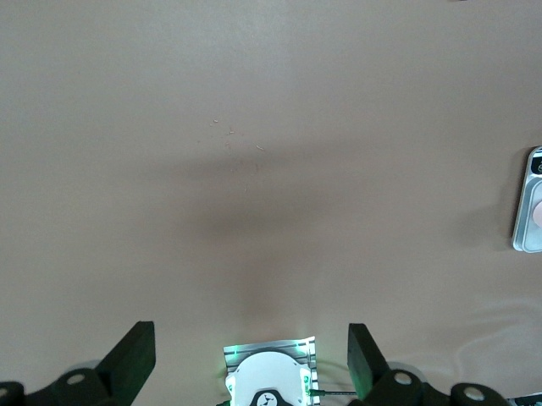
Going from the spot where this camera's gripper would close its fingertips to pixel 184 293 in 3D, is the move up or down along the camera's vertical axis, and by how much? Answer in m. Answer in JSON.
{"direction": "down", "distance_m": 0.107}

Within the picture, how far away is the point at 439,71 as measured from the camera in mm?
510

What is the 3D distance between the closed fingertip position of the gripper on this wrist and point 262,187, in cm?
41.4

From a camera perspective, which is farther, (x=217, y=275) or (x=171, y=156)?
(x=217, y=275)

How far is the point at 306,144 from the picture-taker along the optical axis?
0.542 m

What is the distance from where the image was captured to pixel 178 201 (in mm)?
567

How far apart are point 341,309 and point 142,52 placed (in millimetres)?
585

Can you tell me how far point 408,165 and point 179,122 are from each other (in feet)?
1.282

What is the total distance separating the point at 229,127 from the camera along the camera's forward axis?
52.5 cm

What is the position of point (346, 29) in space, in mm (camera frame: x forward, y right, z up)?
(480, 108, 262)

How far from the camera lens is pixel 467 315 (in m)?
0.704

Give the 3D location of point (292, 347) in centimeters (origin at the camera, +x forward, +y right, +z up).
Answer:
(70.8, 4.1, -30.5)

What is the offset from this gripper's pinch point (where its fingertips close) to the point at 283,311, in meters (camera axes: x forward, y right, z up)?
(0.505, 0.030, -0.153)

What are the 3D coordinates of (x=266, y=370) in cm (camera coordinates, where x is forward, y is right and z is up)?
(66.2, -1.5, -33.3)

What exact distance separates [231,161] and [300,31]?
223mm

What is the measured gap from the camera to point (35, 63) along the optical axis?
0.474m

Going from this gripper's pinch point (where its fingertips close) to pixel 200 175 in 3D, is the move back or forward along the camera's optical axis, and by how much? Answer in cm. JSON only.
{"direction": "forward", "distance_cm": 38.8}

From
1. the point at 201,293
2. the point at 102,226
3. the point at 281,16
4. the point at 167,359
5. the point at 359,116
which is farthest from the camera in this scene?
the point at 167,359

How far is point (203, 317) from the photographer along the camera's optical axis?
66.5 cm

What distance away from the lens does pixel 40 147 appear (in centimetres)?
51.9

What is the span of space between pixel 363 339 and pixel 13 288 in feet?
2.359

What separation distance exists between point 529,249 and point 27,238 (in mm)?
923

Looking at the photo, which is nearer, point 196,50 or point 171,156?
point 196,50

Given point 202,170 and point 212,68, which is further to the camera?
point 202,170

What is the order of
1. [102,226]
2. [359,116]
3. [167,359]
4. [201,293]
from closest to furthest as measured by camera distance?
1. [359,116]
2. [102,226]
3. [201,293]
4. [167,359]

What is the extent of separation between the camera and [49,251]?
0.589 m

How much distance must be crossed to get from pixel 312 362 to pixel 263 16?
68.2 centimetres
